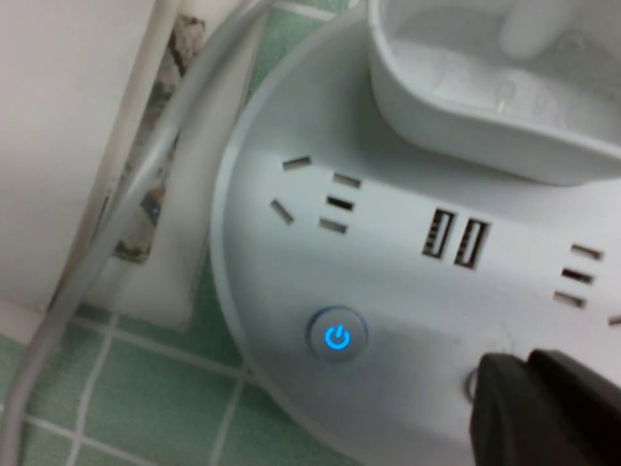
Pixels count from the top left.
I'm trying to figure out how much farther back the point at 264,394 is than the lit button at 337,338. Any idea, in m? Digits only. 0.031
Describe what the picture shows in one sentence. A rounded pale grey power outlet unit with sockets, USB ports and a glowing power button sits on a green tiled surface, with a white container at the top, a grey cable on the left and a dark gripper at the lower right.
how about the point at 222,265, is it farther than 0.09 m from the camera Yes.
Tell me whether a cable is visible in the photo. Yes, a cable is visible.
Depth to the point at 299,66, please. Measure in m. Digits only. 0.155
Is the separation between the point at 107,328 and the camera under 0.43 m? Yes.
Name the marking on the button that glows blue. A power symbol
